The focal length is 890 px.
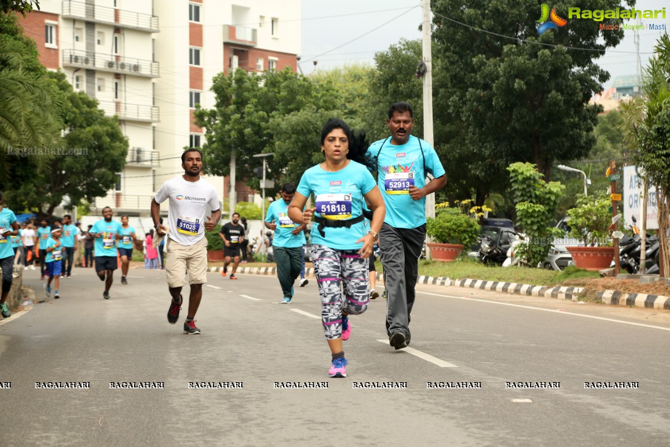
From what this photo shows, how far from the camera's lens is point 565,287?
57.2 feet

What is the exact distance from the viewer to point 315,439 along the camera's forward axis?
16.0 ft

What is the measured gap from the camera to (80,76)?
61.4m

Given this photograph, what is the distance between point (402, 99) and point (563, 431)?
122ft

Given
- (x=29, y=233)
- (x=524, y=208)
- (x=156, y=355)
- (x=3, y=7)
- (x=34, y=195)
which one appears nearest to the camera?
(x=156, y=355)

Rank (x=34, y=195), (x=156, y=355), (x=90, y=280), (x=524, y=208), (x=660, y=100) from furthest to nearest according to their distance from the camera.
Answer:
1. (x=34, y=195)
2. (x=90, y=280)
3. (x=524, y=208)
4. (x=660, y=100)
5. (x=156, y=355)

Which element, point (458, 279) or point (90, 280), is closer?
point (458, 279)

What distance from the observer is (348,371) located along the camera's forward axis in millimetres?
7102

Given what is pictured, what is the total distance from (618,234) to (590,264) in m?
1.98

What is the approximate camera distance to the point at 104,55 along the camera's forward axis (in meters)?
61.8

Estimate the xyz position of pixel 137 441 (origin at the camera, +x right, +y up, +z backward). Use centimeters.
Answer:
(-109, -120, -489)

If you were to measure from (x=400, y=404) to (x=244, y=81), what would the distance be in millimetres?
49532

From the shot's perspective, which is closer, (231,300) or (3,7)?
(3,7)

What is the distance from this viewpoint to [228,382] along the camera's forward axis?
6699 mm

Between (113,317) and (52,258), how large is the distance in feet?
20.8

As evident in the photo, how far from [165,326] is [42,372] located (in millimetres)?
3886

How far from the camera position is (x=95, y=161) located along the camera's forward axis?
52.7 metres

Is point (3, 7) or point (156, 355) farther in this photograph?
point (3, 7)

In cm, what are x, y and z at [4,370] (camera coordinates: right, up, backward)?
(-285, -126, -765)

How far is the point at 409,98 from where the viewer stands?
41.2m

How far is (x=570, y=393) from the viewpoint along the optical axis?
20.3 feet

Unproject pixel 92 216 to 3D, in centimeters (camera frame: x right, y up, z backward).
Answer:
(-1612, 46, -5909)

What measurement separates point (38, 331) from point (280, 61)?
62659 millimetres
